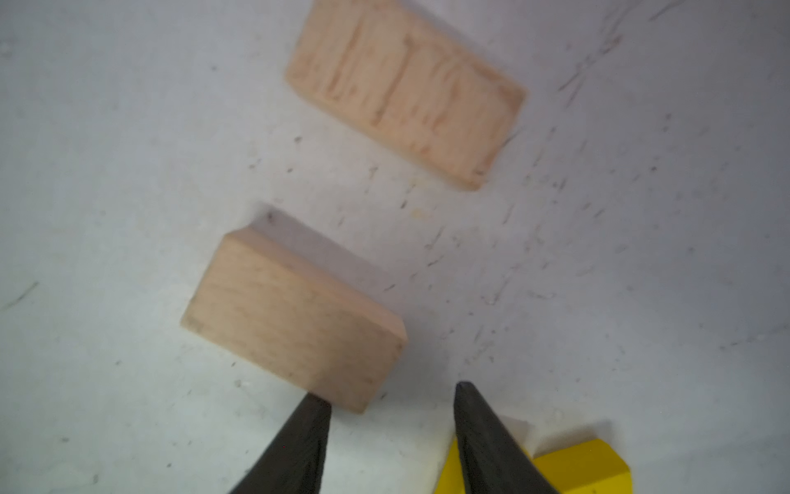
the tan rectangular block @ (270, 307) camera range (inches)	3
